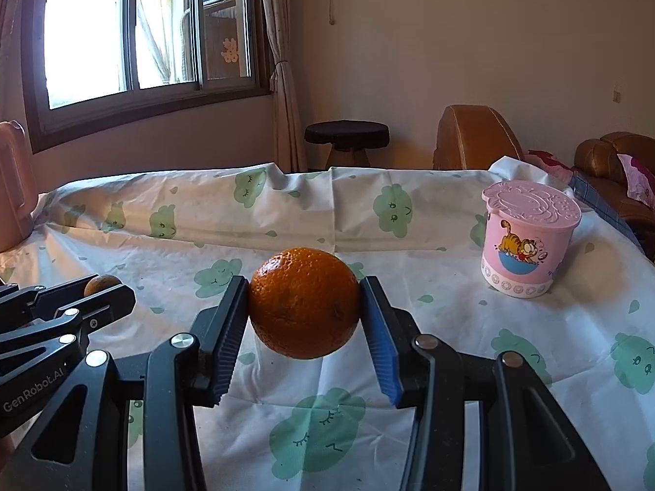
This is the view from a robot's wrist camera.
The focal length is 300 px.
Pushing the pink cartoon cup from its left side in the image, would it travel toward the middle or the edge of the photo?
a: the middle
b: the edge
b
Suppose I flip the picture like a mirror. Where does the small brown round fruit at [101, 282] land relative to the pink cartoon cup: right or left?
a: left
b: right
b
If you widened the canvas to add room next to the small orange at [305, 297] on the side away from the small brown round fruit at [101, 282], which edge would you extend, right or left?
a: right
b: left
a
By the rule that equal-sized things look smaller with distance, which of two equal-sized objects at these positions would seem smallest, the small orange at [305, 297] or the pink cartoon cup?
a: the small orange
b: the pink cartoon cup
b
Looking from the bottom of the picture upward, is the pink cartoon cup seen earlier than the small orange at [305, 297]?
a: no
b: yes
a
